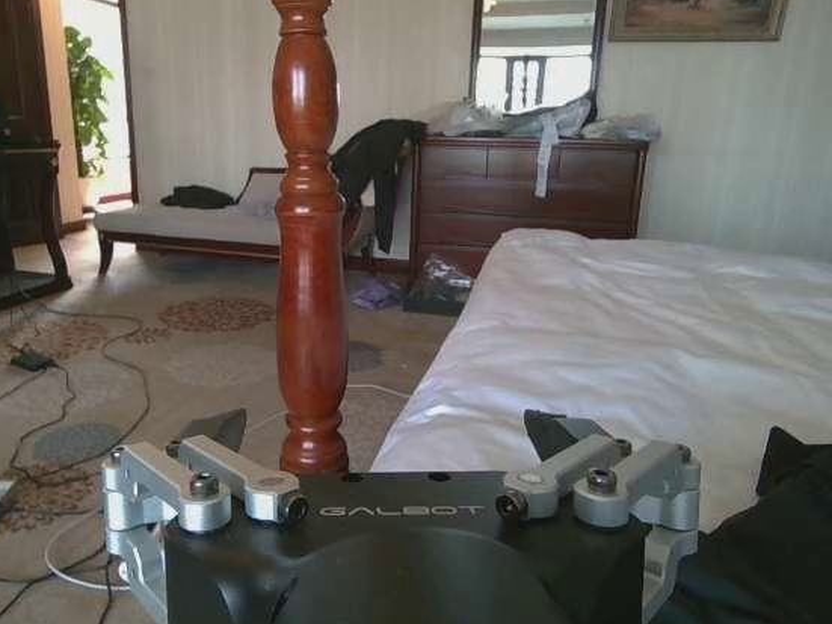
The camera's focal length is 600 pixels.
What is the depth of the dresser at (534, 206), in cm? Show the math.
Real size ≈ 114.4 cm
Endpoints: (412, 206), (639, 206)
Size in pixels = 639 - 412 = 227 px
Depth = focal length * real size / size in pixels = 600 * 114.4 / 227 = 302.4 cm
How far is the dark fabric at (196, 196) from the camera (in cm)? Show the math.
Real size ≈ 40.5 cm
Endpoints: (173, 194), (233, 200)
Size in pixels = sqrt((233 - 173)^2 + (200 - 194)^2) = 60 px
Depth = focal length * real size / size in pixels = 600 * 40.5 / 60 = 405.0 cm
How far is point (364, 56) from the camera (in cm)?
362.5
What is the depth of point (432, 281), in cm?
323.6
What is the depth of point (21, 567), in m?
1.262
